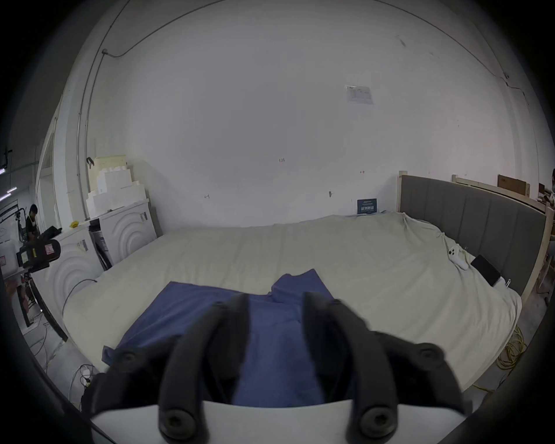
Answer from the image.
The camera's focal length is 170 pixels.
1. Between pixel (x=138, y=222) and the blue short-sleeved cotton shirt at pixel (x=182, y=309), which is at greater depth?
pixel (x=138, y=222)
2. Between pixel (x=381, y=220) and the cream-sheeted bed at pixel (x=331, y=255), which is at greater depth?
pixel (x=381, y=220)
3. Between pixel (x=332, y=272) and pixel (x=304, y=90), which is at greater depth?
pixel (x=304, y=90)
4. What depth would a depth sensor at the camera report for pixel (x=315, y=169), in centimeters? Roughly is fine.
~117 cm
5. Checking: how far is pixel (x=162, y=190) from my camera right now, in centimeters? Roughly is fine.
~131 cm
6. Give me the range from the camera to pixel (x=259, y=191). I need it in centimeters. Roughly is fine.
~125 cm
